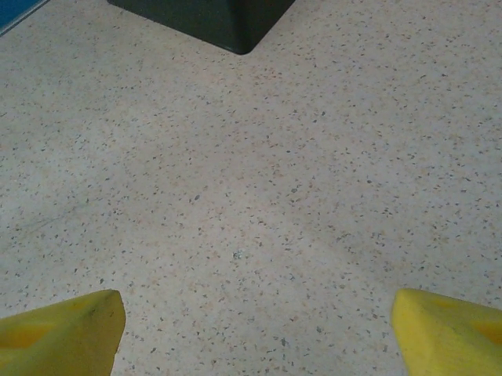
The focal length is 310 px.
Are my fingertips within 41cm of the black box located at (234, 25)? yes
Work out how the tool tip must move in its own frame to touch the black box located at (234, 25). left: 2.1cm, then up: 8.6cm, then forward: 28.4cm
